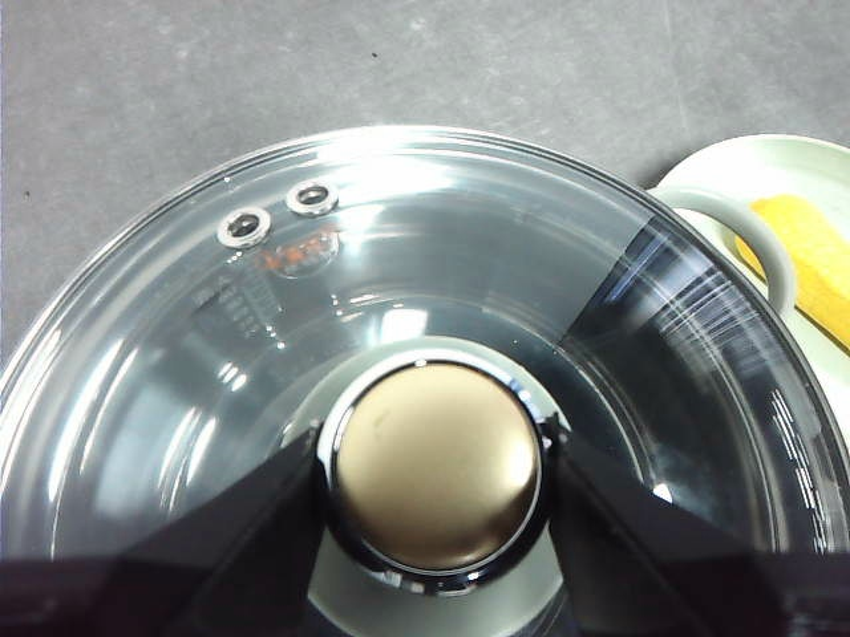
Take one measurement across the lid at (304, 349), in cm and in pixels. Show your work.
Actual span ≈ 21.5 cm
Edges: (19, 349), (794, 349)
Apparent span = 794 - 19 = 775 px
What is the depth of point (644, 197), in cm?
19.2
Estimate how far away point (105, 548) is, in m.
0.17
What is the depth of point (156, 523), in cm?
17.7
